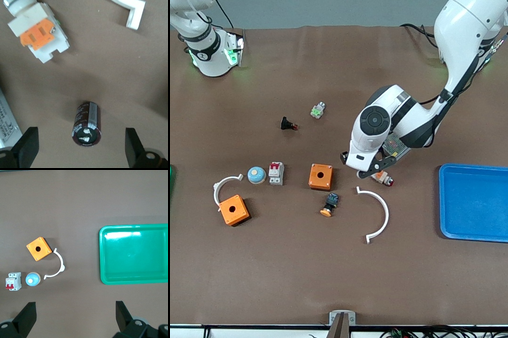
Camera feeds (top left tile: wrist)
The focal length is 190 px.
**If the end effector should aim straight at the capacitor at (87, 123), what in-plane move is needed, in centimetres?**
0.4 centimetres right, then 0.9 centimetres up

**how far forward along the gripper's pointing direction is the capacitor at (87, 123) relative to the finger tips
(in centimetres)**
1.8 centimetres

